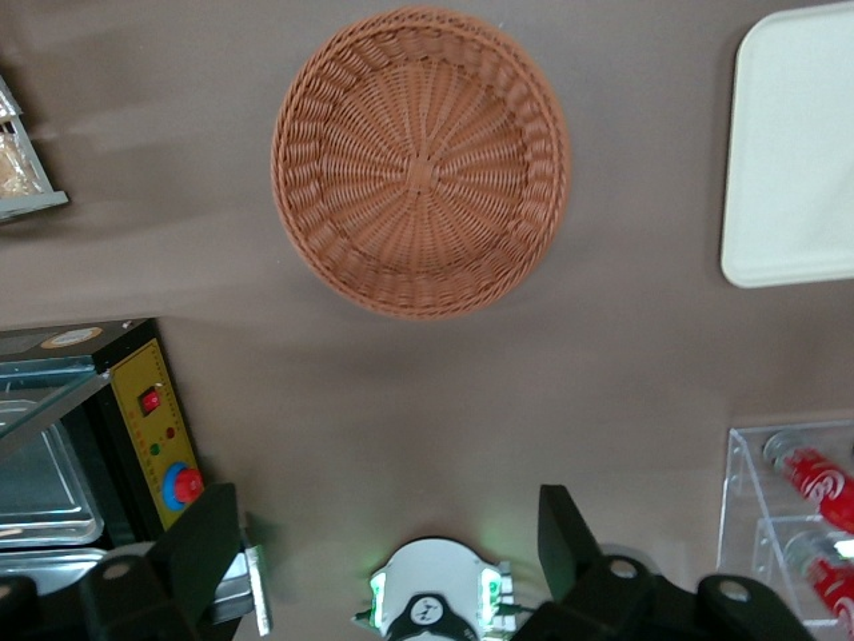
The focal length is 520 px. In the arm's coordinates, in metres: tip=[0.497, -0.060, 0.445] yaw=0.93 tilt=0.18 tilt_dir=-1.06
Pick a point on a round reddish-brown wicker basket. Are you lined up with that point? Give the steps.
Round reddish-brown wicker basket: at (422, 140)
Spot straight below the gripper: (446, 247)
Offset right in the image ≈ -0.024 m
Offset up in the image ≈ 0.111 m
Image right, in the arm's axes = (cos(yaw), sin(yaw)) = (cos(0.93), sin(0.93)) = (0.598, 0.802)
Image up, in the arm's axes = (-sin(yaw), cos(yaw)) = (-0.802, 0.598)
Move = offset right · image right + offset up · image up = -0.024 · (0.598, 0.802) + 0.111 · (-0.802, 0.598) = (-0.103, 0.047) m
Target = tip + move = (0.497, -0.060) + (-0.103, 0.047) = (0.394, -0.013) m
Length of the move = √((-0.103)² + 0.047²) = 0.113 m
Lined up (within 0.02 m)? 0.113 ≥ 0.02, so no
